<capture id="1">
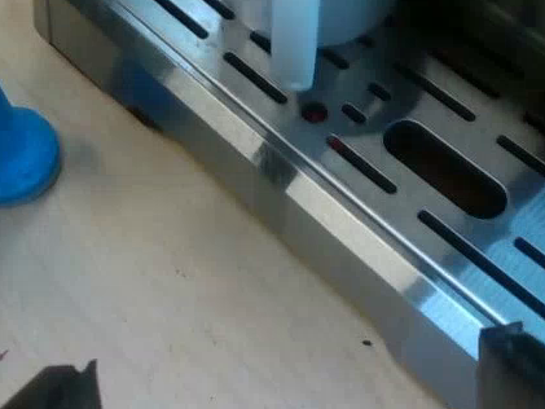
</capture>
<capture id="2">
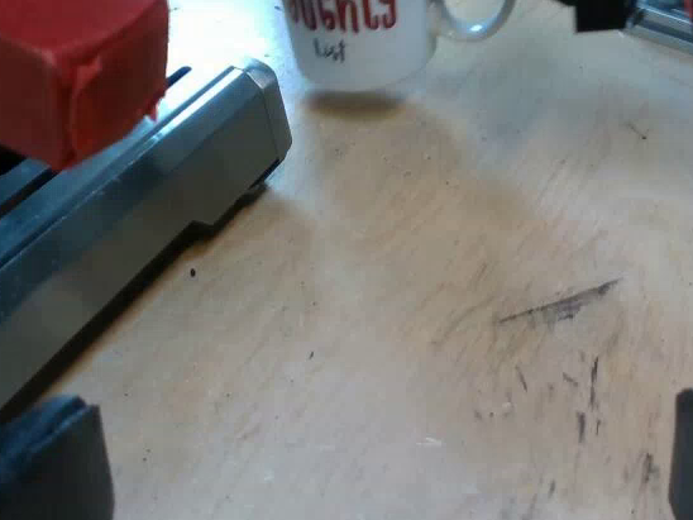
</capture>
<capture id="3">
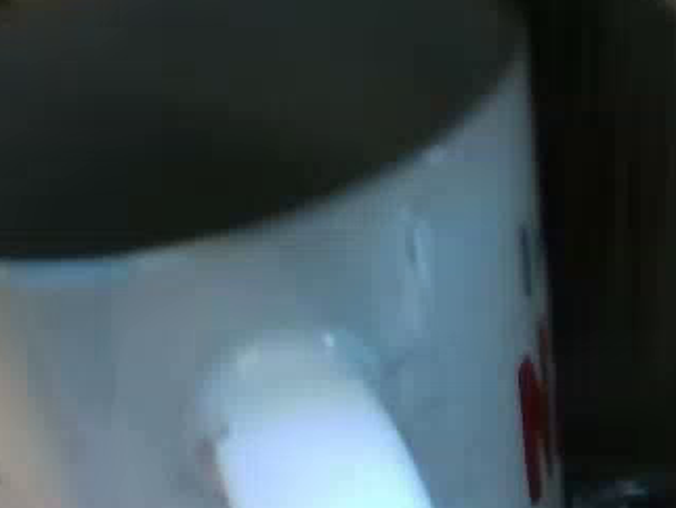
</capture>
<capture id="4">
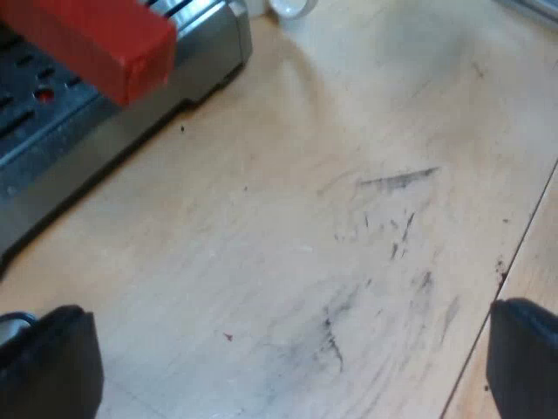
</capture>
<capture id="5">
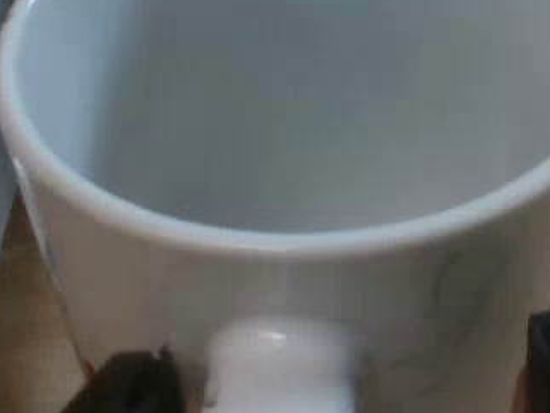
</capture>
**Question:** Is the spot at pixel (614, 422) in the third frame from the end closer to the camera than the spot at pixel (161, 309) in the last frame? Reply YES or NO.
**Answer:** NO

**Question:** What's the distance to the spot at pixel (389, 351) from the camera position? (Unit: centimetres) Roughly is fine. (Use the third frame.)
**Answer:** 12 cm

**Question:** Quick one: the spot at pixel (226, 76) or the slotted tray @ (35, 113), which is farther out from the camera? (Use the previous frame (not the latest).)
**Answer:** the spot at pixel (226, 76)

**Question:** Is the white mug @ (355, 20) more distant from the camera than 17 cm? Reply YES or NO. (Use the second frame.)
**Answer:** YES

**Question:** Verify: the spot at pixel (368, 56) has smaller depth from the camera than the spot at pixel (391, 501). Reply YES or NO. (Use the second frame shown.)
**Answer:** NO

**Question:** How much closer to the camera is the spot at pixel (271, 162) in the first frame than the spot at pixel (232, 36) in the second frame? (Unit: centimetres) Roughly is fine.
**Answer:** 14 cm

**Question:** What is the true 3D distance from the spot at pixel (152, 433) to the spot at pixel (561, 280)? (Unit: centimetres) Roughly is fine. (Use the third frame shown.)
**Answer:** 8 cm

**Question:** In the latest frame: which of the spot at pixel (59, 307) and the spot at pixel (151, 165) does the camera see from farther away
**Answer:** the spot at pixel (59, 307)

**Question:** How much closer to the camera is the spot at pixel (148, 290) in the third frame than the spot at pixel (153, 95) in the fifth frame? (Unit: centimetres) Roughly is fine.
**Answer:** 6 cm

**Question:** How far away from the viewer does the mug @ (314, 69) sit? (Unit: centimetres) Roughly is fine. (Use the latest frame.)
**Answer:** 19 cm

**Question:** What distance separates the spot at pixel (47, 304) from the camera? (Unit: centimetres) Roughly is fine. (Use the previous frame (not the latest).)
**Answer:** 29 cm

